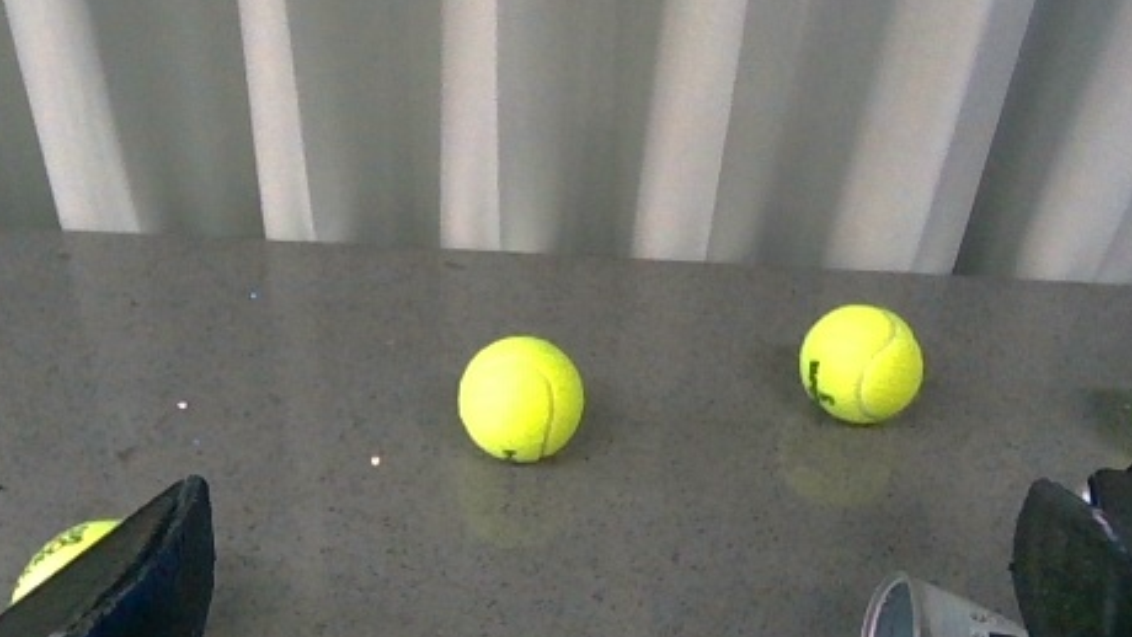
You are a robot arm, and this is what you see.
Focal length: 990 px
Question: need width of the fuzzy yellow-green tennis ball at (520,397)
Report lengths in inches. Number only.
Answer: 2.6

